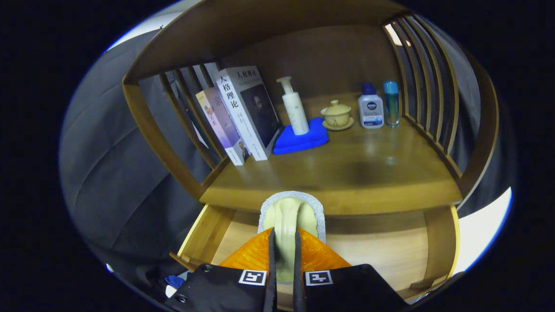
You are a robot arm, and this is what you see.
depth of point 162,171
Measure in centimeters. No need to be exact. Number only.

68

What's the distance to the countertop at pixel 361,171 from the camera position? Measure in centimeters. No need to be exact. Number only.

24

depth from camera for the pale green handled brush at pixel 291,218
Measure in centimeters. No need to be exact. Number only.

13

which is nearer, the open drawer at pixel 385,250 or point 273,139

open drawer at pixel 385,250

How far away from the viewer does point 228,212 sit? Measure in centimeters. No need to be exact. Number only.

38

How far is point 413,129 from where the picture was taken? Measure in centimeters. No need to be exact. Number only.

28

Where along the depth axis is point 209,69, counting from the camera? Measure in centimeters. No need to be exact. Number only.

40

